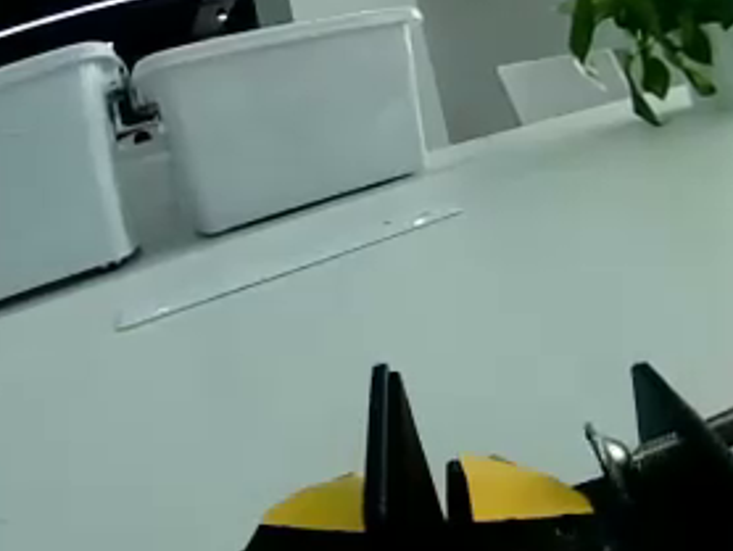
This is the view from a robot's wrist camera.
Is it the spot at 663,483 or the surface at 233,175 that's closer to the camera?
the spot at 663,483
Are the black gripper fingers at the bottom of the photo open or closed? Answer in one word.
Open
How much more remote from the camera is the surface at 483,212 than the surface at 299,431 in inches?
~10.2 inches
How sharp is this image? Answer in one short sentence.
The image is soft and somewhat blurry, with little fine detail.
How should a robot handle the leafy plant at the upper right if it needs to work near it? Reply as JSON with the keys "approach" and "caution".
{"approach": "move slowly and keep clear of the leaves", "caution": "the leaves hang down and could be torn or snagged"}
